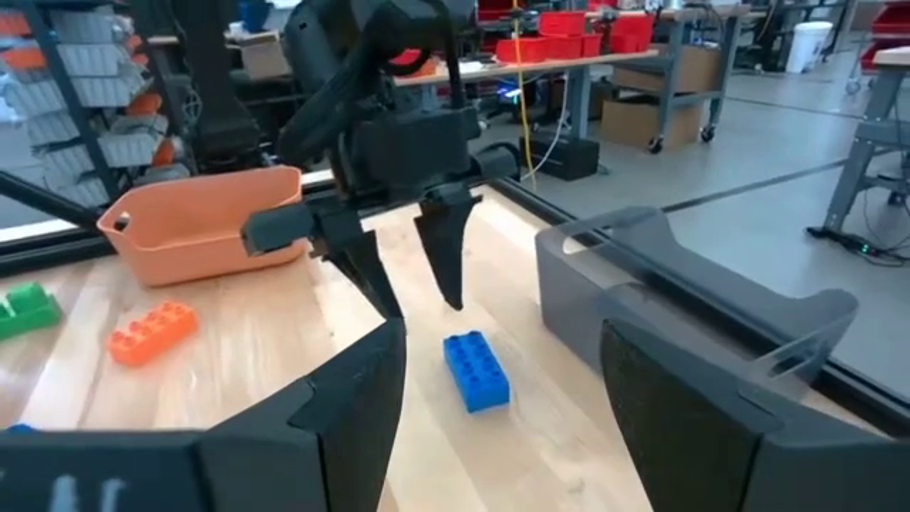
Which side of the blue block seen at (475, 369), left or right from the camera's view, is farther from the orange block seen at (168, 324) for a hand to reach in?

right

To slide the blue block seen at (475, 369) until it touches the orange block seen at (168, 324), which way, left or right, must the blue block seen at (475, 369) be pushed as seen in the image?

left

